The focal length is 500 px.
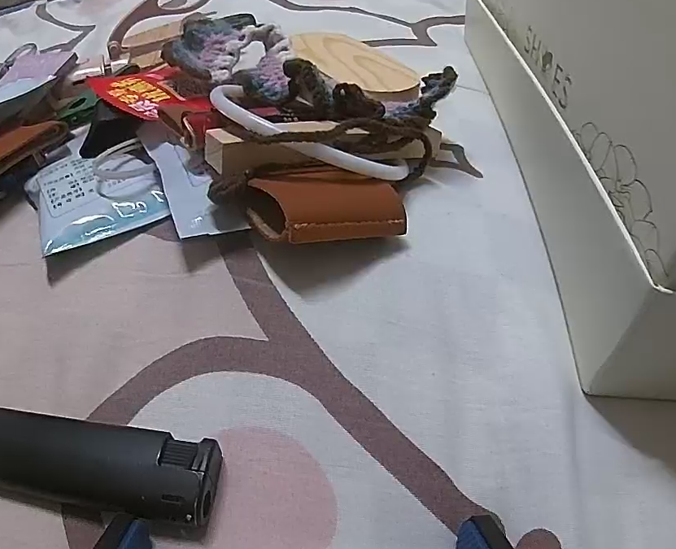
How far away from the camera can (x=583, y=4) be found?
0.141 meters

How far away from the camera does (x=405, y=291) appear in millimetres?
159

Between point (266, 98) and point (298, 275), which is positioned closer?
point (298, 275)

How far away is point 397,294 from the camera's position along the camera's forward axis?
15.7 centimetres

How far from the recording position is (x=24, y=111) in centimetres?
22.1

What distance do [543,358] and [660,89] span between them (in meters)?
0.087

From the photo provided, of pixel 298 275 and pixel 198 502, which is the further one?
pixel 298 275

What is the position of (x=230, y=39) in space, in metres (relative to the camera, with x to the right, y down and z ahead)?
(-0.052, -0.126, 0.240)

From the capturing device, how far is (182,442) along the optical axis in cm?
11.4

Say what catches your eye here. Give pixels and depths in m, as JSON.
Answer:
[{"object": "black lighter", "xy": [89, 459], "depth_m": 0.106}, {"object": "brown leather pouch", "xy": [324, 210], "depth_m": 0.154}]

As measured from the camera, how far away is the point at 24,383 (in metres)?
0.131

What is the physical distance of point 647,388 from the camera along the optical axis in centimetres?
12.9

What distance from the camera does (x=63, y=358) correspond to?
13.8 cm

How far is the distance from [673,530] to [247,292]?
0.475ft

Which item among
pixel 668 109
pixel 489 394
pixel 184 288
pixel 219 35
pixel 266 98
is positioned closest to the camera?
pixel 668 109

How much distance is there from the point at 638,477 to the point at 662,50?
0.372 feet

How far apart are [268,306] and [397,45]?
244 millimetres

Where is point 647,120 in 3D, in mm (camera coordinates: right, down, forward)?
(79, -45, 109)
